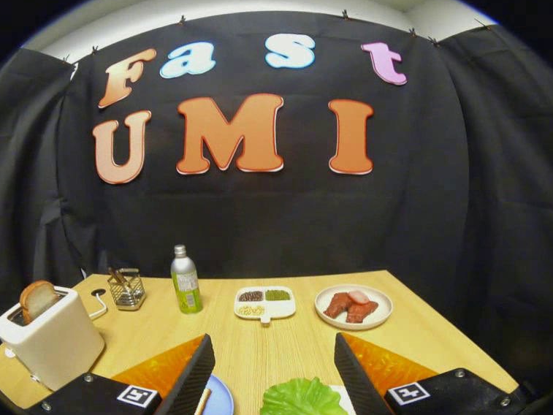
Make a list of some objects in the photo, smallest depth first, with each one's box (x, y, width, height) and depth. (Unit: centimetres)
- red meat piece: [346, 301, 32, 22], 50.5 cm
- green bottle: [171, 245, 31, 68], 51.5 cm
- white plate: [315, 284, 78, 46], 52.6 cm
- metal wire basket: [108, 268, 38, 43], 53.0 cm
- white plate: [234, 286, 62, 38], 55.2 cm
- red meat piece: [324, 292, 30, 27], 55.2 cm
- orange letter: [177, 94, 106, 81], 67.2 cm
- orange letter: [329, 99, 44, 76], 70.5 cm
- orange letter: [93, 110, 57, 74], 73.1 cm

